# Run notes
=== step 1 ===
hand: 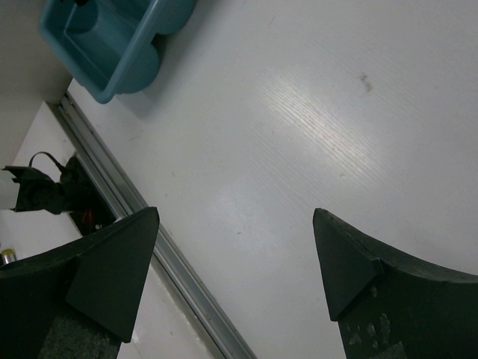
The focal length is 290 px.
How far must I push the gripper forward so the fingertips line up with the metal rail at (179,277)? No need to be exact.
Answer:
11cm.
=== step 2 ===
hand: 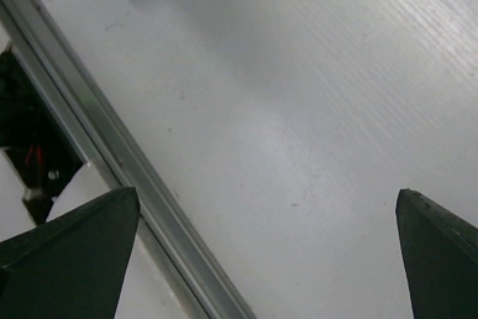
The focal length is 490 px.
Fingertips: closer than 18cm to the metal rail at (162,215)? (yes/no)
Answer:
no
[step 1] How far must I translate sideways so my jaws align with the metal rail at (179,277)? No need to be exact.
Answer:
11cm left.
